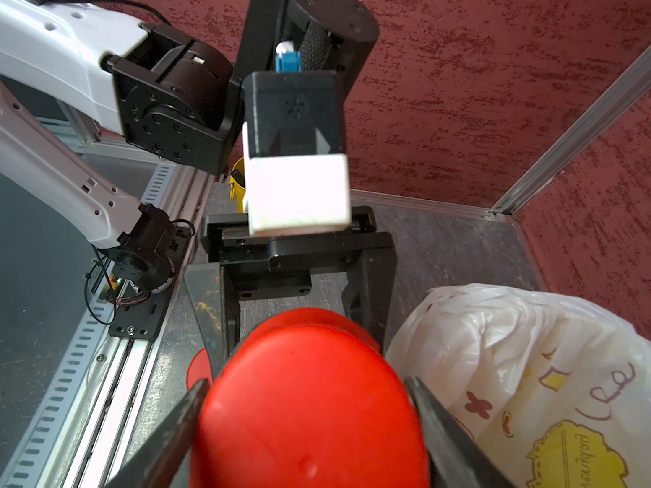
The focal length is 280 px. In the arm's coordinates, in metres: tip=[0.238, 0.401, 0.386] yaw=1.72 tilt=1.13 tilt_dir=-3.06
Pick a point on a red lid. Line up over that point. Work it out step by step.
Red lid: pixel (308, 423)
Going straight down, the gripper lands at: (304, 398)
Offset right in the image: about -0.001 m
Offset up in the image: about -0.009 m
Image right, in the arm's axes = (cos(yaw), sin(yaw)) = (cos(1.72), sin(1.72)) = (-0.149, 0.989)
Image up, in the arm's axes = (-sin(yaw), cos(yaw)) = (-0.989, -0.149)
Move = offset right * image right + offset up * image up = -0.001 * (-0.149, 0.989) + (-0.009) * (-0.989, -0.149) = (0.009, 0.000) m
Target = tip + move = (0.238, 0.401) + (0.009, 0.000) = (0.247, 0.401) m
Length of the move = sqrt(0.009^2 + 0.000^2) = 0.009 m
Lined up to begin with (within 0.02 m)? 0.009 < 0.02, so yes
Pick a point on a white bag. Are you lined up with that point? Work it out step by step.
White bag: pixel (566, 395)
Going straight down, the gripper lands at: (304, 398)
Offset right in the image: about 0.233 m
Offset up in the image: about 0.030 m
Image right, in the arm's axes = (cos(yaw), sin(yaw)) = (cos(1.72), sin(1.72)) = (-0.149, 0.989)
Image up, in the arm's axes = (-sin(yaw), cos(yaw)) = (-0.989, -0.149)
Move = offset right * image right + offset up * image up = 0.233 * (-0.149, 0.989) + 0.030 * (-0.989, -0.149) = (-0.064, 0.226) m
Target = tip + move = (0.238, 0.401) + (-0.064, 0.226) = (0.174, 0.627) m
Length of the move = sqrt((-0.064)^2 + 0.226^2) = 0.235 m
Lined up (within 0.02 m)? 0.235 >= 0.02, so no
